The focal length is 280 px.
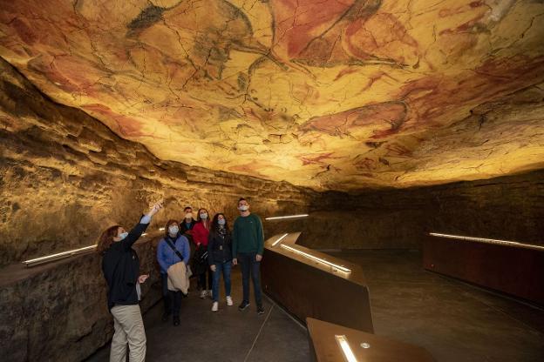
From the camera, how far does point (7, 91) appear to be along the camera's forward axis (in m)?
3.02

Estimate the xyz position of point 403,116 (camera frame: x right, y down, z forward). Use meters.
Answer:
(2.06, -1.02, 4.36)

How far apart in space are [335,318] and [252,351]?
102 cm

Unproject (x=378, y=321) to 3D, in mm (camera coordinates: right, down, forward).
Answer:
(1487, 1961, 3877)

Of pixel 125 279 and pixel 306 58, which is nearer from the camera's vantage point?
pixel 125 279

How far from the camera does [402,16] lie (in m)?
2.49

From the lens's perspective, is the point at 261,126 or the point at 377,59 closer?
the point at 377,59

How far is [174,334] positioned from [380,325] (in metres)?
2.73

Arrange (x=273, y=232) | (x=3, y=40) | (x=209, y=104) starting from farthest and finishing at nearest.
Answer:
(x=273, y=232)
(x=209, y=104)
(x=3, y=40)

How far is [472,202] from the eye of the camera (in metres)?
8.52

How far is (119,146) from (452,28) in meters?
5.05

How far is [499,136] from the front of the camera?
4934 mm

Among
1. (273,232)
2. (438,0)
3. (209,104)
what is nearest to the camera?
(438,0)

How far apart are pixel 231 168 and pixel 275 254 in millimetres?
3437

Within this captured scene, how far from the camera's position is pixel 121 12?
244cm

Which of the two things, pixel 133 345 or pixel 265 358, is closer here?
pixel 133 345

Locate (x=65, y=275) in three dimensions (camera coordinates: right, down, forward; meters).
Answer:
(-2.07, 0.95, 2.80)

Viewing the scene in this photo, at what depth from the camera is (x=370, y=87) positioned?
358 centimetres

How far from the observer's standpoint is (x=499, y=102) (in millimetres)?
3908

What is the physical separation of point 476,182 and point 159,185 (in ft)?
28.7

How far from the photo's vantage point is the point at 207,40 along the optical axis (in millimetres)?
2803

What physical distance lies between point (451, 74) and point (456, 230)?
763cm

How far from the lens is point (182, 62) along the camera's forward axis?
312 centimetres
